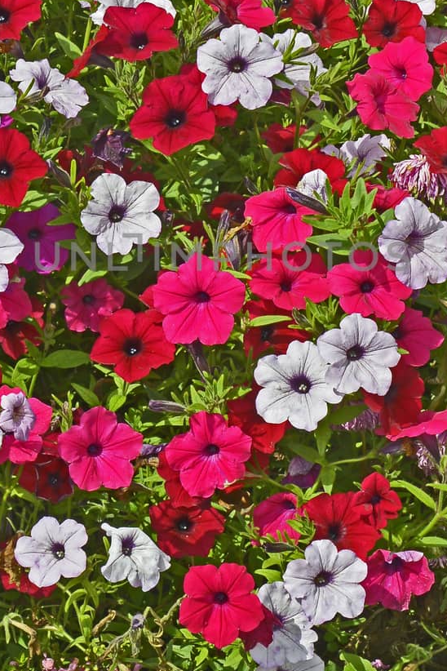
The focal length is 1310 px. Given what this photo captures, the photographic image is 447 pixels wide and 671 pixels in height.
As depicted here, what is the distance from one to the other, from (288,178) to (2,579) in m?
1.08

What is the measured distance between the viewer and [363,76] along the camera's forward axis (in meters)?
3.06

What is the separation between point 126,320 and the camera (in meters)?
2.91

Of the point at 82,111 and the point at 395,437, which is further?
the point at 82,111

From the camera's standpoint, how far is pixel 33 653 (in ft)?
9.27

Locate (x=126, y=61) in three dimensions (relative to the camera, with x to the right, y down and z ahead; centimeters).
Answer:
(-23, -64, 304)

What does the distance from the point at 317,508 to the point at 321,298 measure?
0.44 metres

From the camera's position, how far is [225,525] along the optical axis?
2915mm

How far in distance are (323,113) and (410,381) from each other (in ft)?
2.52

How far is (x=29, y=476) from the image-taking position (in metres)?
2.87

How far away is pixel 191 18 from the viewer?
314 centimetres

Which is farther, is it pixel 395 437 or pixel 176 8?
pixel 176 8

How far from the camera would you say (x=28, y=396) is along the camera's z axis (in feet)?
9.93

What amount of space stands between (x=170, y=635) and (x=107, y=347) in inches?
25.6

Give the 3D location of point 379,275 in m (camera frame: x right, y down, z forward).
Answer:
(0.33, -0.13, 2.81)

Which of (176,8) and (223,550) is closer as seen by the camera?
(223,550)

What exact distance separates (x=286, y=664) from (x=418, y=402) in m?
0.61

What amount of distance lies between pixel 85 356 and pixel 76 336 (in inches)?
8.3

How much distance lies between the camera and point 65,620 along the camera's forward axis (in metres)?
2.92

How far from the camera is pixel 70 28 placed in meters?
3.33

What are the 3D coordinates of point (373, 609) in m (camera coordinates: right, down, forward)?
(0.34, 0.62, 3.00)
